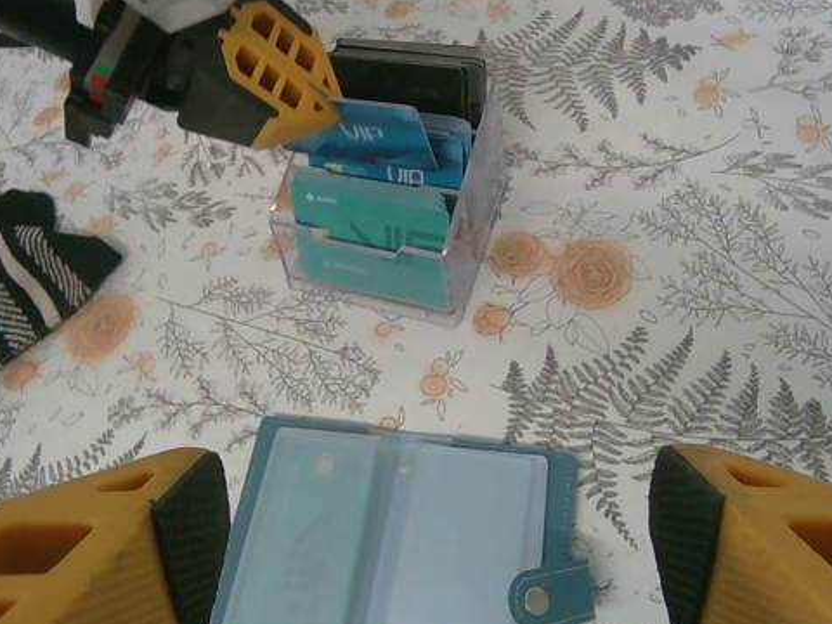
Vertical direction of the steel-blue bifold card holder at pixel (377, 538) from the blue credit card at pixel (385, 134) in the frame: down
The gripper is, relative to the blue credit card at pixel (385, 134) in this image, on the right.
